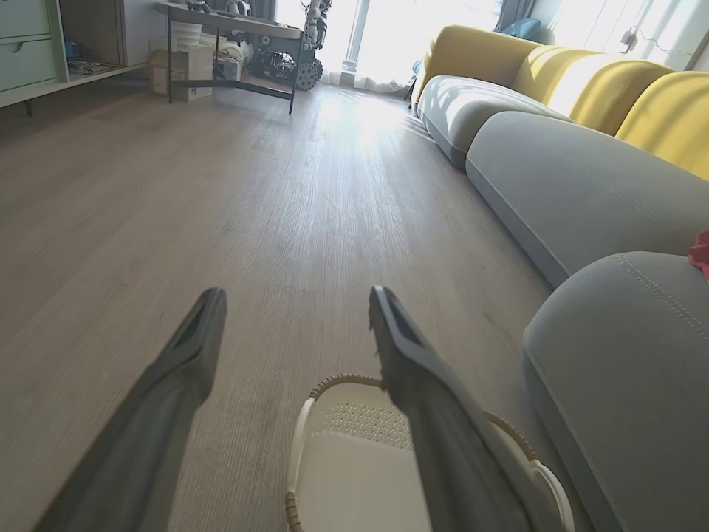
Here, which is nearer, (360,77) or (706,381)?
(706,381)

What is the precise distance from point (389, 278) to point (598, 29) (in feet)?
8.733

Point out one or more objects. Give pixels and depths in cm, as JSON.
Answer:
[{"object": "basket", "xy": [346, 436], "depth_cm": 52.8}]

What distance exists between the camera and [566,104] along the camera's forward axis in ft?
6.792

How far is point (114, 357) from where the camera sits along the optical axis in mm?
592

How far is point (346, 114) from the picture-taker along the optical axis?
2.601 m

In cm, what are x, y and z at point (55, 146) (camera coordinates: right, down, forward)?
(-112.1, -44.9, 118.5)

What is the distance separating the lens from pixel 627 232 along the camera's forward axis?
0.872 metres

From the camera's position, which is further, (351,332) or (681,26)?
(681,26)

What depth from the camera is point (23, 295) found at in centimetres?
63.9

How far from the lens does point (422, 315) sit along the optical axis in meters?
0.900

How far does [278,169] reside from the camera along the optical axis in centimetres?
146.1

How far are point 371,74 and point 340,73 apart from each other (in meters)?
0.320

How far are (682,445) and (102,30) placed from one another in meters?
2.389

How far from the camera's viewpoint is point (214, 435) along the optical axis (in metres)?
0.537

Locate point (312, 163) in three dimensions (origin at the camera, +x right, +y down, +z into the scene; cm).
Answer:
(-19.2, -46.4, 160.7)

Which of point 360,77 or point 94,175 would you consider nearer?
point 94,175

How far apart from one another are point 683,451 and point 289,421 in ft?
1.647
